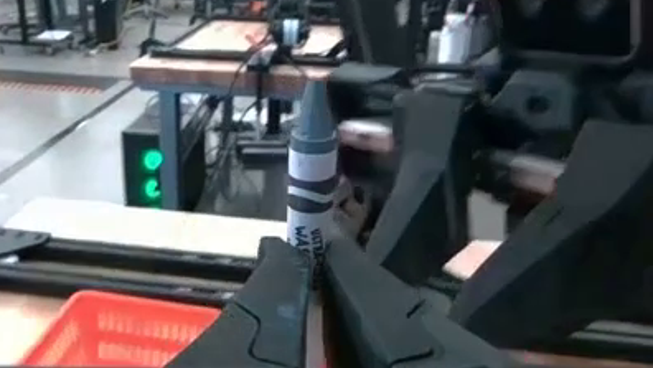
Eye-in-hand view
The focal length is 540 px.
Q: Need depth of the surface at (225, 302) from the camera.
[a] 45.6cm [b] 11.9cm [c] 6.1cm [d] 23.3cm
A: a
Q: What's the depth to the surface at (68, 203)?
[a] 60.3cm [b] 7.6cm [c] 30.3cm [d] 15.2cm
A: a
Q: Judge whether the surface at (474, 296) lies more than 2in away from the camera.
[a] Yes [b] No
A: a
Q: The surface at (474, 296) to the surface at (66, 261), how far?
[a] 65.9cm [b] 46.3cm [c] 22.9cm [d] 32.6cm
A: b
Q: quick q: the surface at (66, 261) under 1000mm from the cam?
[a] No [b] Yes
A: b
